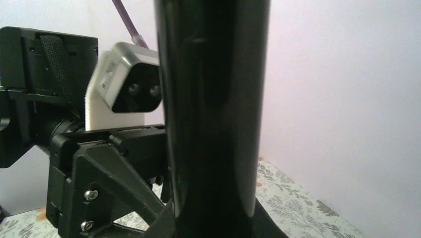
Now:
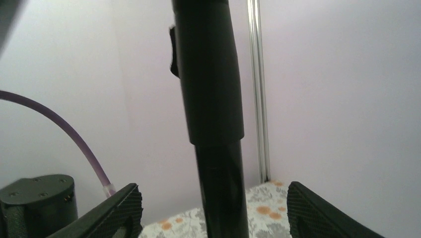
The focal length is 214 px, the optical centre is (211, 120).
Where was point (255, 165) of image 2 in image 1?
hidden
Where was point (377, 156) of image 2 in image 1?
[367, 140]
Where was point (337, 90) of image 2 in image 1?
[337, 62]
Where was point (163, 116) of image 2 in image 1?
hidden
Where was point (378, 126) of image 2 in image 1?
[375, 107]
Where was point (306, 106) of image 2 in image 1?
[299, 78]
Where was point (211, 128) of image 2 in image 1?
moved
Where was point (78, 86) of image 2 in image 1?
[31, 23]
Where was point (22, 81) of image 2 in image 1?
out of view
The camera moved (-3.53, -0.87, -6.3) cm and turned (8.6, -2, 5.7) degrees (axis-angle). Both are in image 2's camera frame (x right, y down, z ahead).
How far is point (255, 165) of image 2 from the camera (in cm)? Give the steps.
Same point in image 1: hidden, so can't triangulate
Depth by eye ~ 82.3 cm
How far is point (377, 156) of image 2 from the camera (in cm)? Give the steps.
Same point in image 1: (367, 140)
Lens distortion: small
Without the rotation = (367, 140) rotated by (-8.6, 2, -5.7) degrees = (385, 157)
Disparity in x = 385 - 377 = 8 px, too small to triangulate
Depth by eye ~ 45.6 cm
